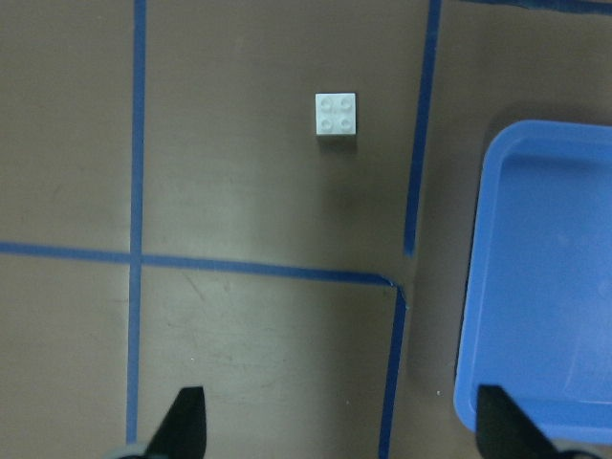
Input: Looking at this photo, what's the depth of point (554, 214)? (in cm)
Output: 39.4 cm
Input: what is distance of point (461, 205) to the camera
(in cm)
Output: 39.4 cm
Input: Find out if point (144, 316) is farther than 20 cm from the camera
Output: yes
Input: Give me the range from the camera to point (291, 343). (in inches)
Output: 16.3 in
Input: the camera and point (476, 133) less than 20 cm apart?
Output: no
